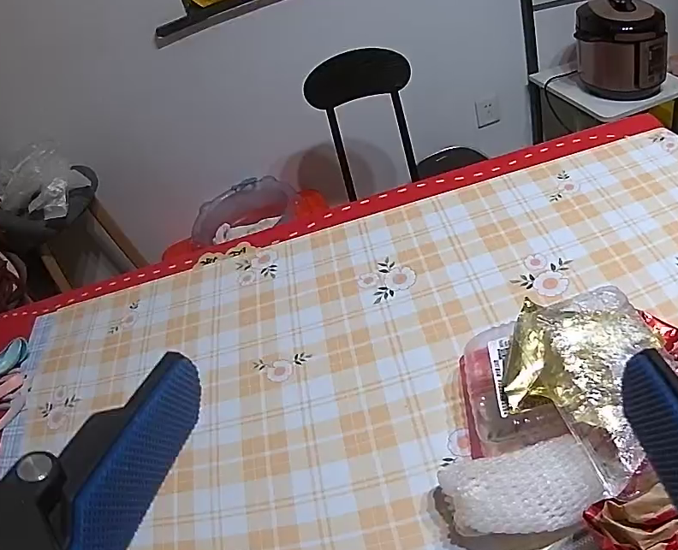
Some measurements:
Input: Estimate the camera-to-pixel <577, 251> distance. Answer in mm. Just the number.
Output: 571
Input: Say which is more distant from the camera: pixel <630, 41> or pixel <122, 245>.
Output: pixel <122, 245>
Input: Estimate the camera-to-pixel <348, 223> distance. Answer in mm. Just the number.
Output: 730
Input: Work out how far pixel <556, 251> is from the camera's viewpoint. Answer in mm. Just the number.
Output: 581
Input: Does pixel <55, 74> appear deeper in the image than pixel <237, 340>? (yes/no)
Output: Yes.
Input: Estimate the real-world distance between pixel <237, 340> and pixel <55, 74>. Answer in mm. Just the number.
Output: 1028
